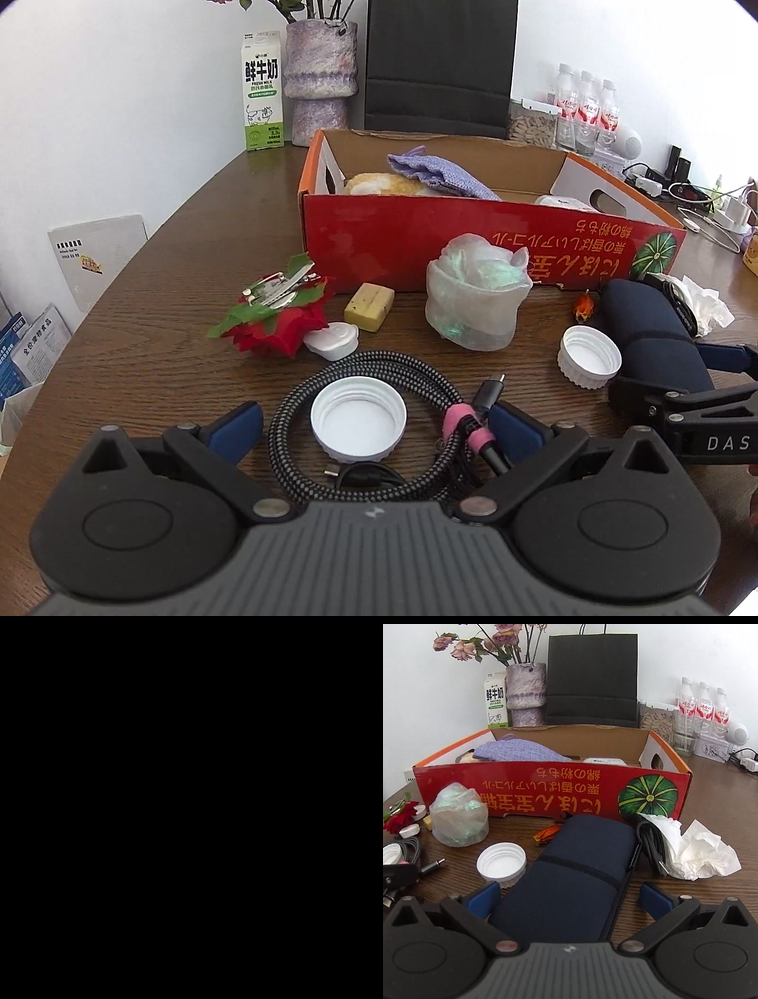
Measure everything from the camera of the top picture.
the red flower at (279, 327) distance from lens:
17.0 cm
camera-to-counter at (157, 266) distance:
26.8 cm
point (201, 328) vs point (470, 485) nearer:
point (470, 485)
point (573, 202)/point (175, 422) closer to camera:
point (175, 422)
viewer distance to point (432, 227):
20.6 cm
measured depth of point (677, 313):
20.1 cm
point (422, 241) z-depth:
21.2 cm
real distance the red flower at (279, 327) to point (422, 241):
10.0 cm
